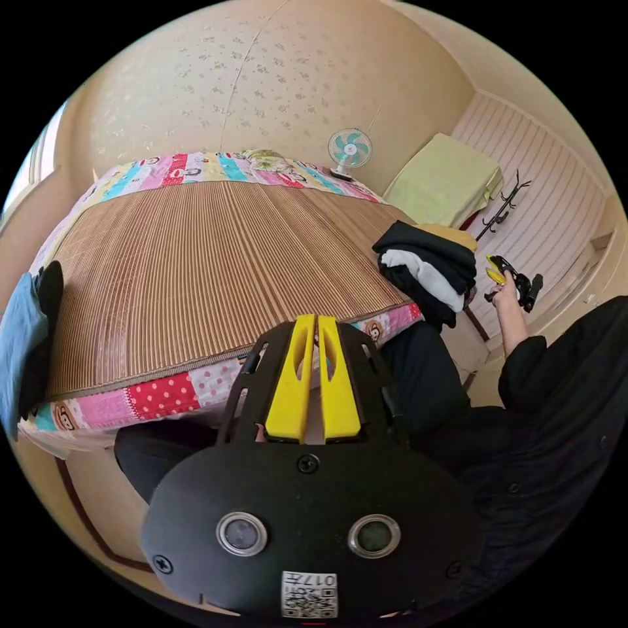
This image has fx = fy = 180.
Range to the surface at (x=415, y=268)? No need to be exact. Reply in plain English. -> Looks like 18 inches.
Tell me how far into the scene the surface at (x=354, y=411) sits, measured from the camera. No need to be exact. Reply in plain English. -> Its depth is about 3 inches.
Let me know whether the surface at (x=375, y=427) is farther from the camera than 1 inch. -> yes
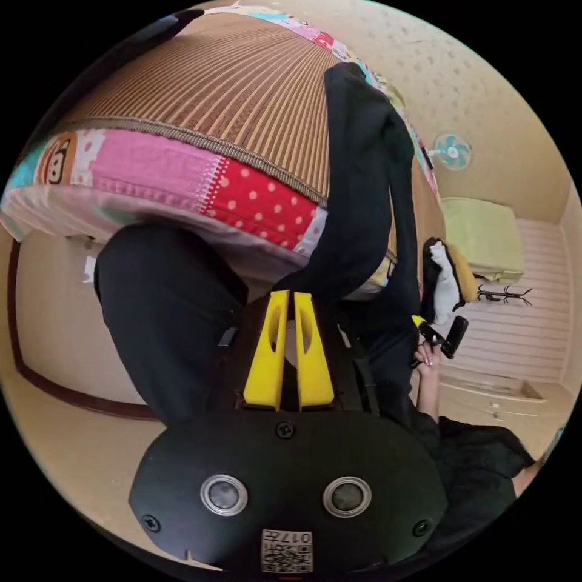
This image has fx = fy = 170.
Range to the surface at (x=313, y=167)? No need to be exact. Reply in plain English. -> Looks like 6 inches.
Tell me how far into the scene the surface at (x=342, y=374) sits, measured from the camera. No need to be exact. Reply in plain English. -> Its depth is about 3 inches.
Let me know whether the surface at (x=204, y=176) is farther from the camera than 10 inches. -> no
